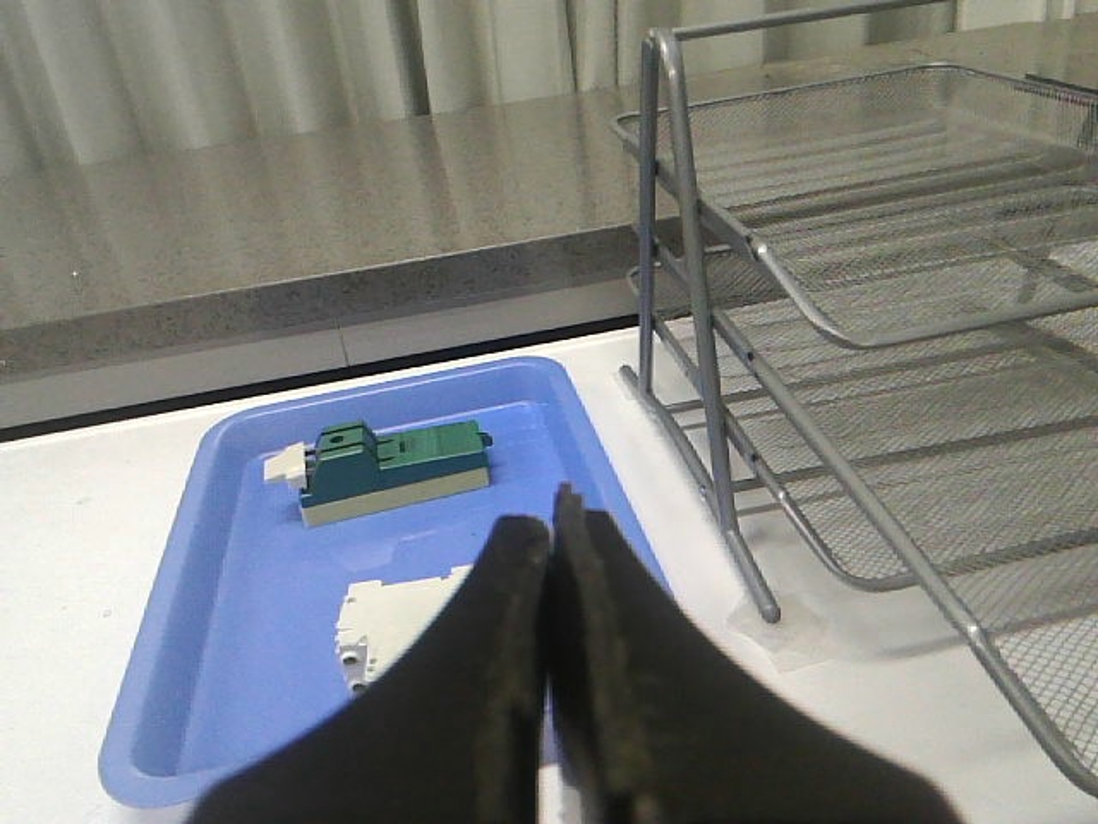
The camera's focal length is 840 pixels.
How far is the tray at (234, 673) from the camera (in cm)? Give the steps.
Physical size ≈ 28.6 cm
Edge pixels: (136, 642), (592, 431)
Apparent size = √((592 - 136)² + (642 - 431)²) = 502 px
Distance from the camera = focal length × physical size / apparent size = 840 × 28.6 / 502 = 47.9 cm
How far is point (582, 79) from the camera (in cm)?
118.9
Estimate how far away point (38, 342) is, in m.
0.665
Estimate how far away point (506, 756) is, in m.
0.067
